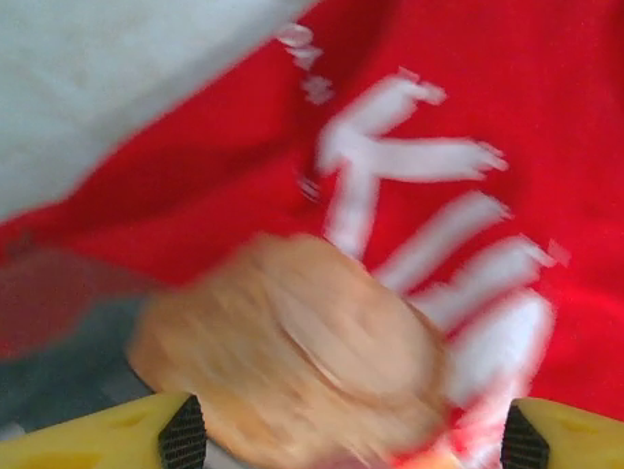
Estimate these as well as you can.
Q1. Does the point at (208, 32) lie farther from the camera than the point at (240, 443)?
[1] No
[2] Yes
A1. [2] Yes

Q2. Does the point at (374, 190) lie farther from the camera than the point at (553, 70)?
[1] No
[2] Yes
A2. [1] No

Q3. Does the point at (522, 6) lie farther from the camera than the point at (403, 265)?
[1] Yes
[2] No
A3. [1] Yes

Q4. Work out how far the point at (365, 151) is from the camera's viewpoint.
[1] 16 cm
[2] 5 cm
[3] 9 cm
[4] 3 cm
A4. [1] 16 cm

